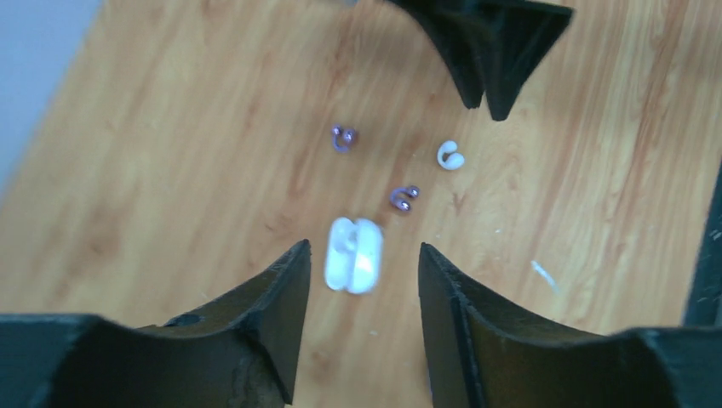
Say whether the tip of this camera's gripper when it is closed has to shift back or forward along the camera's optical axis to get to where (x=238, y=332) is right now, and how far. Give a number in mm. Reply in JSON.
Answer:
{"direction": "back", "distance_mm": 84}

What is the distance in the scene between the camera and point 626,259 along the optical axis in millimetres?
319

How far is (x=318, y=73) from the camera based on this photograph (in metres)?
0.400

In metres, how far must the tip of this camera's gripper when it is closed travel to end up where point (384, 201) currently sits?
0.214

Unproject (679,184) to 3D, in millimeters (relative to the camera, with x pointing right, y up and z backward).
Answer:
(278, 21, -324)

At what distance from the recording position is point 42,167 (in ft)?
1.408

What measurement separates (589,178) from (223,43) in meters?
0.417

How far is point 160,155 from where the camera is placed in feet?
1.341

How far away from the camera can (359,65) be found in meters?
0.394

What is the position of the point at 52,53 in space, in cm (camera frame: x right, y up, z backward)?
(-37.8, 18.6, -43.7)

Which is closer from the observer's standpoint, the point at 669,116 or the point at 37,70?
the point at 669,116

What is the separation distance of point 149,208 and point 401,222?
10.77 inches

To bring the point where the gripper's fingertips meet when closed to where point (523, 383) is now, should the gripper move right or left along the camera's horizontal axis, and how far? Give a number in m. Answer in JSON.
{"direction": "right", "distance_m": 0.025}

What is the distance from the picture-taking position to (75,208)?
1.350 ft

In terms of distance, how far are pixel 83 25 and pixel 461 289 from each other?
583 mm

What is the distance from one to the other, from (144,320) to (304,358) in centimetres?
17.4

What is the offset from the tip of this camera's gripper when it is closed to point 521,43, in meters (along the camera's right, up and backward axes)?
(0.097, 0.119, -0.077)

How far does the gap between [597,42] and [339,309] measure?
36.4 centimetres

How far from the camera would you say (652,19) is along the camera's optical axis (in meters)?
0.357

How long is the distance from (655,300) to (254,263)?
1.192 feet

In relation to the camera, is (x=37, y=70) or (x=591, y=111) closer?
(x=591, y=111)

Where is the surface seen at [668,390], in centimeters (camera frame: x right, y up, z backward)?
(2.6, -1.6, -3.2)

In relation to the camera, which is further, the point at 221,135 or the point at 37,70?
the point at 37,70

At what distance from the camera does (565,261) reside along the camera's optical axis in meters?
0.326

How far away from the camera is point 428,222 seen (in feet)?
1.150

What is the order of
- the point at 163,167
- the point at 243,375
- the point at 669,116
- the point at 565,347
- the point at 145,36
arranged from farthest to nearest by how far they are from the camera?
the point at 145,36 > the point at 163,167 > the point at 669,116 > the point at 243,375 > the point at 565,347

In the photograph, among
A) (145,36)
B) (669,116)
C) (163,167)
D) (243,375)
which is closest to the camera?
(243,375)
